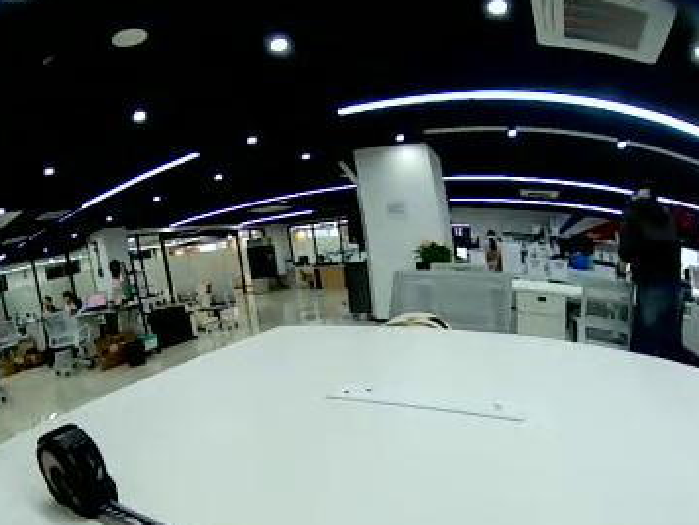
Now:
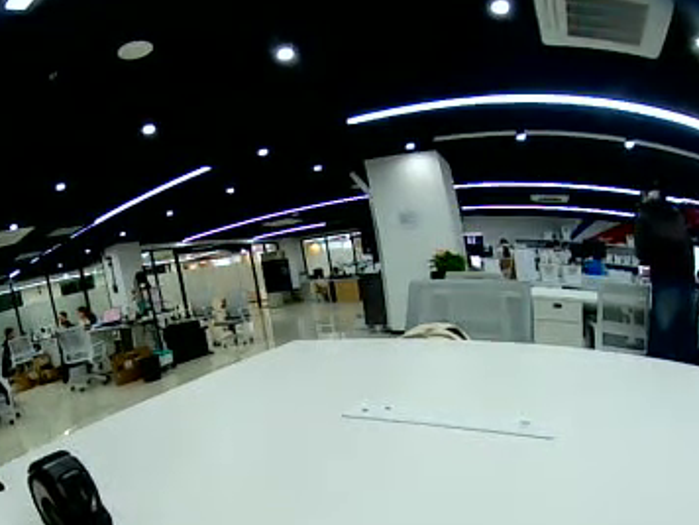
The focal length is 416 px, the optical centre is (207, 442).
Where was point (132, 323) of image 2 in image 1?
[118, 308]
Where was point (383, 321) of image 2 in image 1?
[368, 309]
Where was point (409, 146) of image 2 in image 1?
[399, 138]
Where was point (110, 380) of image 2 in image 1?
[96, 364]
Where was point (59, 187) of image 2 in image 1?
[48, 172]
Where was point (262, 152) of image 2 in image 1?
[251, 140]
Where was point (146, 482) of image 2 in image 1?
[144, 455]
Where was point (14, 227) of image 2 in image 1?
[1, 211]
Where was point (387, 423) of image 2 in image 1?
[368, 403]
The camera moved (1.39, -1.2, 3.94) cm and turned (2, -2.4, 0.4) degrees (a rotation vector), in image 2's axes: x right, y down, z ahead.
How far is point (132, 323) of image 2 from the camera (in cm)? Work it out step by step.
Match in image 1: (118, 308)
Lens distortion: too large to triangulate
Depth ≈ 536.7 cm
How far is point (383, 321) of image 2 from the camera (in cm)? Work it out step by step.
Match in image 1: (368, 309)
Lens distortion: too large to triangulate
Depth ≈ 502.5 cm
